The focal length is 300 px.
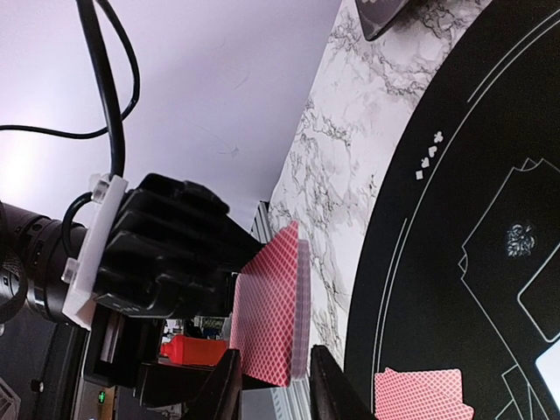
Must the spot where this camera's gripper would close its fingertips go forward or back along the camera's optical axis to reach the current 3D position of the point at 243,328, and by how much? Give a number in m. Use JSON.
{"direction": "forward", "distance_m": 0.060}

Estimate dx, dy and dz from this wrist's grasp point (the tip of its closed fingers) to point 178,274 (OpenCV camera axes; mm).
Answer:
(-21, -38, -34)

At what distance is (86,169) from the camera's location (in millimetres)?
546

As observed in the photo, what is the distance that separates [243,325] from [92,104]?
51.3cm

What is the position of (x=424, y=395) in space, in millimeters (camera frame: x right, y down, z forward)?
(102, 126, 159)

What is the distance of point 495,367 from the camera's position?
11.8 cm

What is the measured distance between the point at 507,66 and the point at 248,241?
7.63 inches

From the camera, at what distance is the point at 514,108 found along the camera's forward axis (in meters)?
0.13

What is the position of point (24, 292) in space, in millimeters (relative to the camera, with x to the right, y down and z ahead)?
(-125, 43, 112)

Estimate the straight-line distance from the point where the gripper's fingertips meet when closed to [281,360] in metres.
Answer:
0.01

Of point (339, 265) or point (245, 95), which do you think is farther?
point (245, 95)

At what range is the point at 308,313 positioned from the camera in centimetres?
11.7

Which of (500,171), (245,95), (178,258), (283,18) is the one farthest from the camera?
(245,95)

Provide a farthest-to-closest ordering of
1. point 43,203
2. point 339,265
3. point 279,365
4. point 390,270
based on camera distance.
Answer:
point 43,203
point 339,265
point 390,270
point 279,365

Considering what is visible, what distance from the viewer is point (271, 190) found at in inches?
25.64

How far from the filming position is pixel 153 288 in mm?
61

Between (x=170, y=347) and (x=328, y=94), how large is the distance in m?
0.74

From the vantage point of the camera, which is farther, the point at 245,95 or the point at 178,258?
the point at 245,95

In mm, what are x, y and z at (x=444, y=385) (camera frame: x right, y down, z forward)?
(108, 112, 147)

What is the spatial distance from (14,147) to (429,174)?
742 mm

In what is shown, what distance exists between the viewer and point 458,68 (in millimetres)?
175

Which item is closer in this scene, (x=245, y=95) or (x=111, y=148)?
(x=111, y=148)

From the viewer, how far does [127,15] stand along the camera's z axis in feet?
1.27

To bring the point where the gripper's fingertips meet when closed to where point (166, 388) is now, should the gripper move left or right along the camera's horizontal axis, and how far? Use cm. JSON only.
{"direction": "left", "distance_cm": 4.8}

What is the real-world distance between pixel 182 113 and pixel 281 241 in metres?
0.46

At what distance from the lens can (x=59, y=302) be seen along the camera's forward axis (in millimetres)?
118

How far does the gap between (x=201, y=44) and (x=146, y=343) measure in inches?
18.22
